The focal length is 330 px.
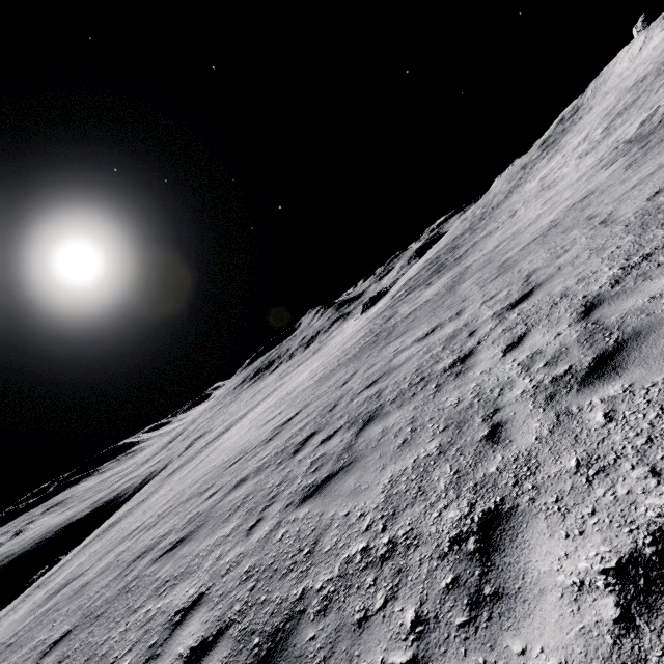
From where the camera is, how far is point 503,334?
624 cm

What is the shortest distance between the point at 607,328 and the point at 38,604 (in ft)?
56.9

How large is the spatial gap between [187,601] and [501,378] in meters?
5.43

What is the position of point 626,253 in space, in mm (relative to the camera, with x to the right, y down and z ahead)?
(5139, -1369, 5801)

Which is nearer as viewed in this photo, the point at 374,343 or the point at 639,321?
the point at 639,321

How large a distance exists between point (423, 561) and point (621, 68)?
79.5 m

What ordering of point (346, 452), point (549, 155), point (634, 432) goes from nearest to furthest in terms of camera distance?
point (634, 432) → point (346, 452) → point (549, 155)

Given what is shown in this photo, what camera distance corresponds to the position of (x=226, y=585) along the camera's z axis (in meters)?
4.35

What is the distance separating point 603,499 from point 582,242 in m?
7.91

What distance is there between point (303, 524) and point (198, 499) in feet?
20.5

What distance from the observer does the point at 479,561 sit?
98.3 inches

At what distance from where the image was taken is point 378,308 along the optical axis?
3366 cm

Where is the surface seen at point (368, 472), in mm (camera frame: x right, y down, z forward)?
(526, 2008, 4742)

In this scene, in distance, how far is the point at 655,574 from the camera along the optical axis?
1785 millimetres

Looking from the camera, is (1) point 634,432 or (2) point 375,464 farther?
(2) point 375,464

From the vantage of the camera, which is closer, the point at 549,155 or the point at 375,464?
the point at 375,464

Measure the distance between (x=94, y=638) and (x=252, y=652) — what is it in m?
4.28

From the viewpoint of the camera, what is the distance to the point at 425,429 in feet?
16.0

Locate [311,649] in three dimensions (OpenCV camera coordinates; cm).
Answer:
(-16, 259, 270)

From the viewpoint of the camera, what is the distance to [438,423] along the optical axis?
188 inches

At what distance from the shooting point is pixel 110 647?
4750 mm

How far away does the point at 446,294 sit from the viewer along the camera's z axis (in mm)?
14758

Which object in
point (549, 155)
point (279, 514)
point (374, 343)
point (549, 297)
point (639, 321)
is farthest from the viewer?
point (549, 155)
